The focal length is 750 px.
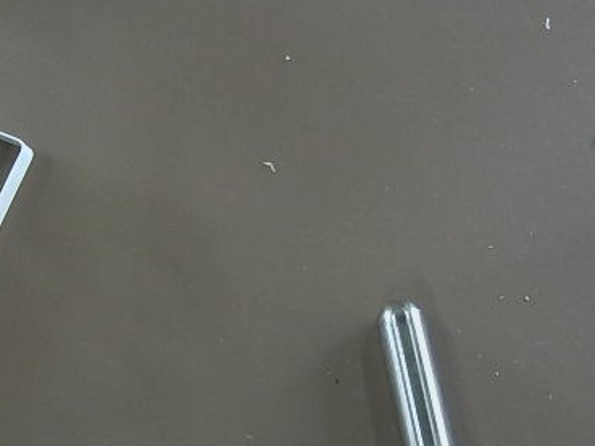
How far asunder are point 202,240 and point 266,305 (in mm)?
48

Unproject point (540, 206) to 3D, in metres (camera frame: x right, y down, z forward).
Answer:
(0.128, -0.009, 0.400)

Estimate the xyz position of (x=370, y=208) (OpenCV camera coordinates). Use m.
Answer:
(0.038, -0.008, 0.398)

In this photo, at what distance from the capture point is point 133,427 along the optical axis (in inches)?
14.73

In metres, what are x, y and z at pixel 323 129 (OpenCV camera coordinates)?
(0.014, -0.051, 0.407)

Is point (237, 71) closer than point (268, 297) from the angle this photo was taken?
No

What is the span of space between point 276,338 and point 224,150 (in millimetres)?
104

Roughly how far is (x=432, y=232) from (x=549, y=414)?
105 mm

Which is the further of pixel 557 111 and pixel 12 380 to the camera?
pixel 557 111

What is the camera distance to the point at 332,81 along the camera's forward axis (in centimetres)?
41.3

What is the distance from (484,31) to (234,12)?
0.463 ft

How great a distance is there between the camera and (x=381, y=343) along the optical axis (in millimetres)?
383

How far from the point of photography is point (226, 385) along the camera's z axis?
0.38 meters

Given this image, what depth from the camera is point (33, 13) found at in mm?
418

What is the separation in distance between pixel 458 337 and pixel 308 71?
0.16 metres

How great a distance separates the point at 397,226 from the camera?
1.301 feet

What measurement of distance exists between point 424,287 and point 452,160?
71mm

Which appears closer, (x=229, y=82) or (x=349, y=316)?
(x=349, y=316)

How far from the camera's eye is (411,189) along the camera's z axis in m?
0.40

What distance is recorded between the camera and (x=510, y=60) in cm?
41.7

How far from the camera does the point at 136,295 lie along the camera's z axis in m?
0.39
